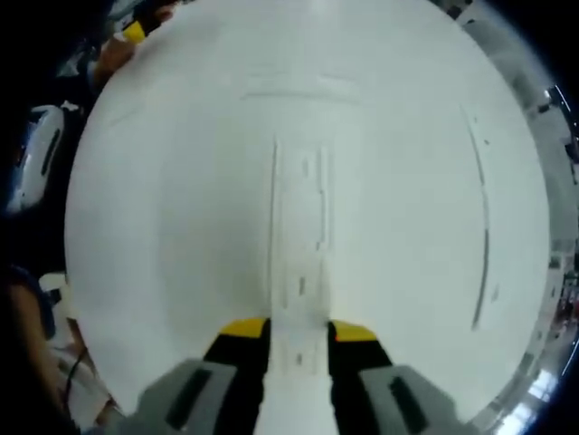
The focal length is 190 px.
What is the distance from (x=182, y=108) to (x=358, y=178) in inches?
6.40

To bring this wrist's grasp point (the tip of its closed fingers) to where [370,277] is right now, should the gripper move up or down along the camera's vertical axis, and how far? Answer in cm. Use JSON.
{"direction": "up", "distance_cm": 2.2}

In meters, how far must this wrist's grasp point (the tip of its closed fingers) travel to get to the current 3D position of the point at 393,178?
0.115

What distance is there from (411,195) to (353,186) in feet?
0.169

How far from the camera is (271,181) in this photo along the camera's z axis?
0.124 meters

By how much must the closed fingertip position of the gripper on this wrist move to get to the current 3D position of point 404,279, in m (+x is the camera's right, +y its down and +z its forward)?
(0.074, -0.018, 0.000)

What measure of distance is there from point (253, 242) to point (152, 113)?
0.543 ft

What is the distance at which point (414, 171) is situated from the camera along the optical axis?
13.0 cm

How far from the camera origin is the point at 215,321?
12.0 centimetres

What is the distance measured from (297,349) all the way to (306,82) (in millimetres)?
208

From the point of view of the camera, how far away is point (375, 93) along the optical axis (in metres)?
0.130

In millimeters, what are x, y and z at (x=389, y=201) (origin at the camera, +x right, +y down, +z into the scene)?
(70, -22, 128)

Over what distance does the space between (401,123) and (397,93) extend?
0.136 ft

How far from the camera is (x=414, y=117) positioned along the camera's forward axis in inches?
5.19

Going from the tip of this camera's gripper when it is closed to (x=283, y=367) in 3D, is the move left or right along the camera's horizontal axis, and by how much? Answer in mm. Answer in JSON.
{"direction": "left", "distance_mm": 20}

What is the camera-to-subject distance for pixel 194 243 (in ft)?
0.394

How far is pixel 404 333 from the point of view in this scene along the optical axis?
5.02 inches

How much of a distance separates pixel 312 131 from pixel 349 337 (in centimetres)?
13.5

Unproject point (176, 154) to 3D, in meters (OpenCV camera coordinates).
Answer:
(-0.094, -0.061, 0.120)

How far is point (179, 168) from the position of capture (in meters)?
0.120

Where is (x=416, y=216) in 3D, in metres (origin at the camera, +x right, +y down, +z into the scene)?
(0.096, -0.012, 0.129)

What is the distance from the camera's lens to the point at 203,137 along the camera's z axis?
12.1cm
